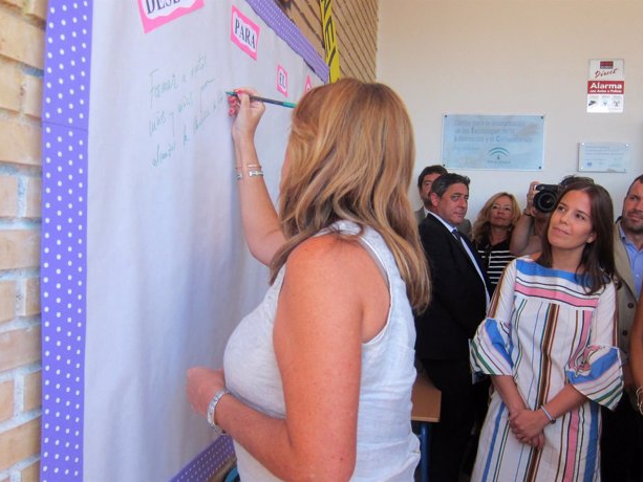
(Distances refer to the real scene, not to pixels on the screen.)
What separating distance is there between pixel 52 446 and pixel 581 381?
5.28 ft

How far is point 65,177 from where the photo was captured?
2.44 feet

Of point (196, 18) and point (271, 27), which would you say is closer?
point (196, 18)

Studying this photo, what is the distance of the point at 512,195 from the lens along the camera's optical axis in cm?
412

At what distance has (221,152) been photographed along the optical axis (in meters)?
1.25

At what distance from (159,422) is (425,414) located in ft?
4.34

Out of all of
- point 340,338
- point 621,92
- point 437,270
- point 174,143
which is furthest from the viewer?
point 621,92

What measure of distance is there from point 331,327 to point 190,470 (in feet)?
2.12

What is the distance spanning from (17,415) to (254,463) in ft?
1.26

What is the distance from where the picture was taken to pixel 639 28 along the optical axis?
14.3 feet

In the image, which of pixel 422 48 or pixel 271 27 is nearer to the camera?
pixel 271 27

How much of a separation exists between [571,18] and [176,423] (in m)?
4.52

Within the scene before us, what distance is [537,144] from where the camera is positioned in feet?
14.6

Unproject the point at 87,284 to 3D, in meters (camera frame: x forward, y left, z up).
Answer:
(0.79, 0.33, -0.06)

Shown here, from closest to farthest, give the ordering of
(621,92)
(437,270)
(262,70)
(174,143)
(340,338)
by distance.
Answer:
(340,338) → (174,143) → (262,70) → (437,270) → (621,92)

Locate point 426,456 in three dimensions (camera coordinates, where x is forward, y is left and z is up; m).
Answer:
(2.36, -0.44, -0.91)

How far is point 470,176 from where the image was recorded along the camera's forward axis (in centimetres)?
453

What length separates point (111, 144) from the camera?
0.84 metres

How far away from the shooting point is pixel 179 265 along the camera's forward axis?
3.54 ft

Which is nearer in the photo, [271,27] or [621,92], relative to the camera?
[271,27]

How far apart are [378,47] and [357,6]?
3.77 feet

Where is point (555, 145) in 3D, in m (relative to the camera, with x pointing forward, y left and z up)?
(4.44, -1.87, 0.77)

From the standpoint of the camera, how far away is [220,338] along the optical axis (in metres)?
1.30
